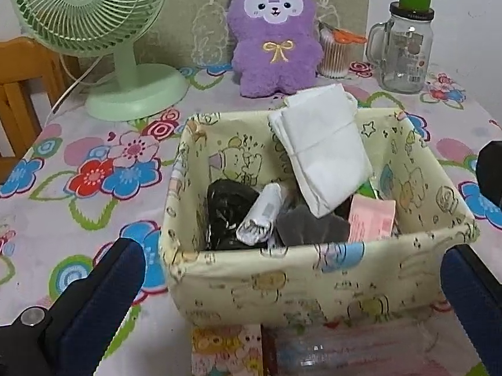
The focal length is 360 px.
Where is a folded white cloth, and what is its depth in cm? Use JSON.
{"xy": [325, 144], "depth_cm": 26.9}
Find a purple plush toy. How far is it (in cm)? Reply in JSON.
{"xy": [276, 37], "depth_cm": 50.7}
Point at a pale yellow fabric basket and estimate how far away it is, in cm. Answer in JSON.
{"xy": [322, 283], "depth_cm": 20.2}
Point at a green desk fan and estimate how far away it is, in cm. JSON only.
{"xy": [96, 8], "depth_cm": 34.8}
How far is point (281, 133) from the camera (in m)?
0.26
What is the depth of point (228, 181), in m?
0.31
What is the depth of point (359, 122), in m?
0.32
